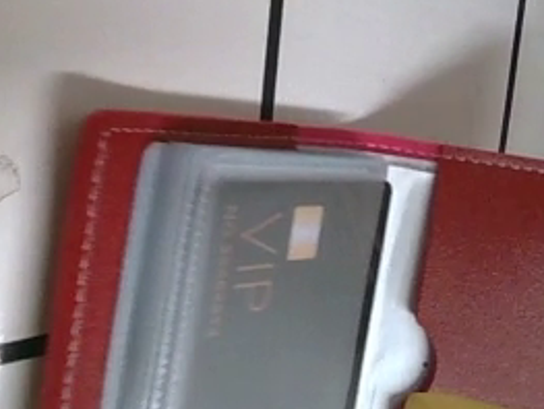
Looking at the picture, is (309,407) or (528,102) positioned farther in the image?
(528,102)

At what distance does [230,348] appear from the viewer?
0.156 m

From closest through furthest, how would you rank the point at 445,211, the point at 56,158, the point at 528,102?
the point at 56,158, the point at 445,211, the point at 528,102

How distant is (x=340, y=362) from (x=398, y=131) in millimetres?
60

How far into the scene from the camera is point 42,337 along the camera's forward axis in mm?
145

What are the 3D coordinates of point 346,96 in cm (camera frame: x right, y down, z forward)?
(1.7, -2.5, 19.1)

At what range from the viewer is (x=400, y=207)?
188 mm

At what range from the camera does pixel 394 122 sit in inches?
8.16

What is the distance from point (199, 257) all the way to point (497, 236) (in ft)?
0.275

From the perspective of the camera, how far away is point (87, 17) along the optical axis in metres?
0.136

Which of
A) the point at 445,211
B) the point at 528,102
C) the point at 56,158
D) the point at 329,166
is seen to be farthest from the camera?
the point at 528,102

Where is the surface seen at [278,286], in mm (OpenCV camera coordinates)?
(1, 16, 162)

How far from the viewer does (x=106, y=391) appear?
0.144 metres

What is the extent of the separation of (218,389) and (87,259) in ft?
0.122

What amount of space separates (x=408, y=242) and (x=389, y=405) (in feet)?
0.127

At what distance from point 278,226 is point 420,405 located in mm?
70

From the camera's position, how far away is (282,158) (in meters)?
0.157

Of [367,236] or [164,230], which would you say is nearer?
[164,230]

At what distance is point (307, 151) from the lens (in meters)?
0.168

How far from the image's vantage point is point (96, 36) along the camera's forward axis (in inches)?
5.42

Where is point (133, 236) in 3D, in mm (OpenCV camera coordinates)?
(-24, 5, 141)

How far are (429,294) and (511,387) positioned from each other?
0.030 meters

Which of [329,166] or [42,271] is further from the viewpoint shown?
[329,166]
